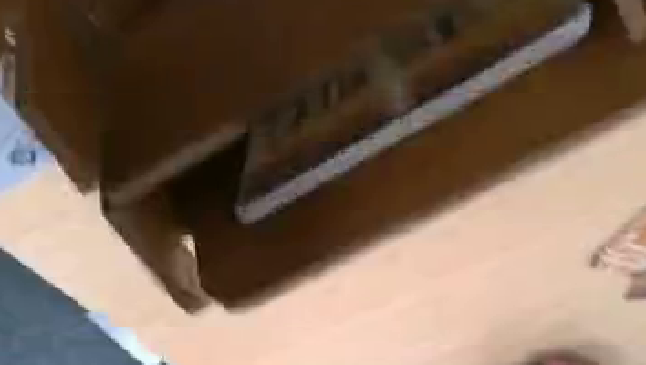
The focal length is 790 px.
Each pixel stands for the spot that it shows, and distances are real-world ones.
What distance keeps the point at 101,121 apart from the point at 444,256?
10.53 inches

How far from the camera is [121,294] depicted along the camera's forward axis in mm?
374

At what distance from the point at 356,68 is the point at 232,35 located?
0.130ft

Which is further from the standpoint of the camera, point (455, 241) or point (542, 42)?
point (455, 241)

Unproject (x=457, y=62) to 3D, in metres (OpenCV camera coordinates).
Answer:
(0.020, -0.017, 0.120)

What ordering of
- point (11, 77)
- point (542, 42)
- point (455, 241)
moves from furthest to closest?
point (455, 241) > point (11, 77) > point (542, 42)

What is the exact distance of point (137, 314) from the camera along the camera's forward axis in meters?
0.39

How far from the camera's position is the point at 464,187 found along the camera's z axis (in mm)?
151

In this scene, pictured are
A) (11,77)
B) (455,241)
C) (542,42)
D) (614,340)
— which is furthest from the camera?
(614,340)

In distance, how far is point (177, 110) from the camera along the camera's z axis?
16.2 cm

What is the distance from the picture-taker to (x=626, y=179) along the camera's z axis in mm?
395

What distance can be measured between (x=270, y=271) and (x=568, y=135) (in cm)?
6.3

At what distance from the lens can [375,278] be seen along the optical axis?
16.16 inches

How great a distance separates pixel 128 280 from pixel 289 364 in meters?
0.13

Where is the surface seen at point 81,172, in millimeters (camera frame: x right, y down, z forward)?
(-47, -2, 154)

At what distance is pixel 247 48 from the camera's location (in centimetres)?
16.4

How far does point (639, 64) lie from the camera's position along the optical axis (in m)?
0.15

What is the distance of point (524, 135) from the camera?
0.15 metres

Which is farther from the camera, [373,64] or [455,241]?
[455,241]

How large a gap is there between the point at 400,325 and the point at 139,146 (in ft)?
1.04

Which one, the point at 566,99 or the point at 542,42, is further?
the point at 566,99

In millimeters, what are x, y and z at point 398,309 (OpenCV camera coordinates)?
(42, 71, 439)

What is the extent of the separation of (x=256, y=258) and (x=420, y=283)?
0.890ft
